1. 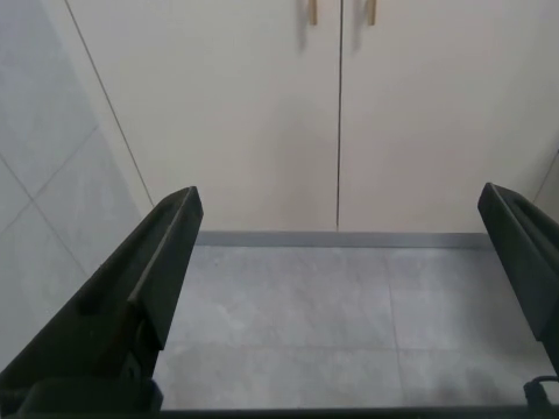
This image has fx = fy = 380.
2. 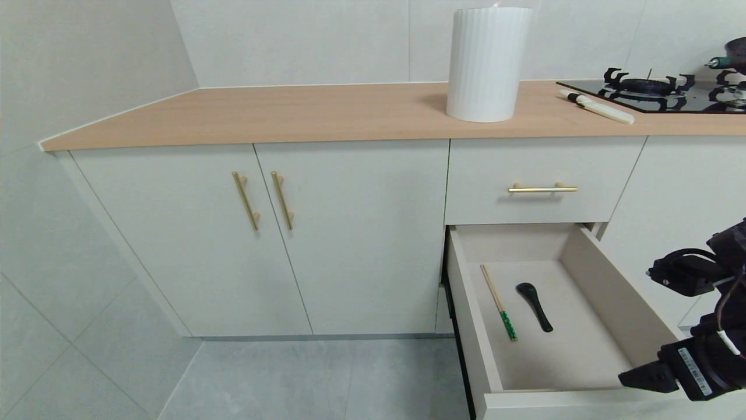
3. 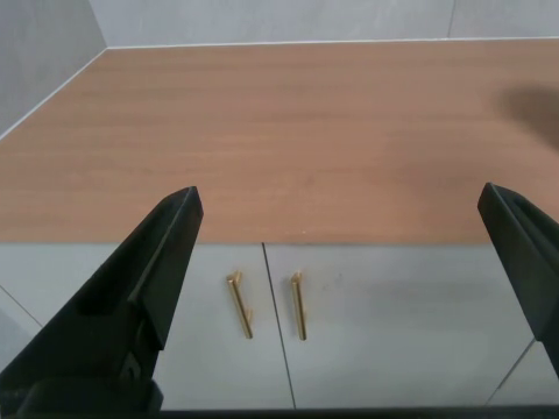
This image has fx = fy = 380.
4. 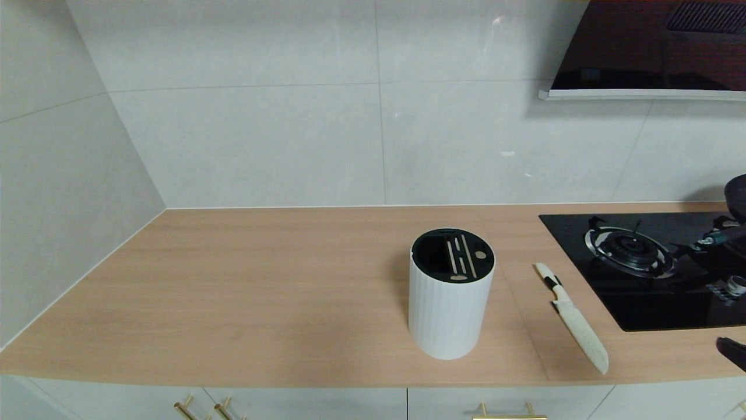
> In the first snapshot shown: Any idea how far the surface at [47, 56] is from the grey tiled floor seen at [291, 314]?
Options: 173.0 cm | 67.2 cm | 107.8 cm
67.2 cm
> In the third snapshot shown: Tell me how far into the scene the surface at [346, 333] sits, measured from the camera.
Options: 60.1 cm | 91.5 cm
60.1 cm
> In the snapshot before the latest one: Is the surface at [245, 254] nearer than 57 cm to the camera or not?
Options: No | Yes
Yes
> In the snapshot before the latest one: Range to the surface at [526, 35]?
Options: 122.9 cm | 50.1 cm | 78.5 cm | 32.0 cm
78.5 cm
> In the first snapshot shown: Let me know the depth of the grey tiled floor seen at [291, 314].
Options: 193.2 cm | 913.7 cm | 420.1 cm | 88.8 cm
88.8 cm
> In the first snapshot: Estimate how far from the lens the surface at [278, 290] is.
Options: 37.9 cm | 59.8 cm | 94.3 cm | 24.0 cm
94.3 cm
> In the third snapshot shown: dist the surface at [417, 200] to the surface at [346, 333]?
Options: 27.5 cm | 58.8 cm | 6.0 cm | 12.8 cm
27.5 cm
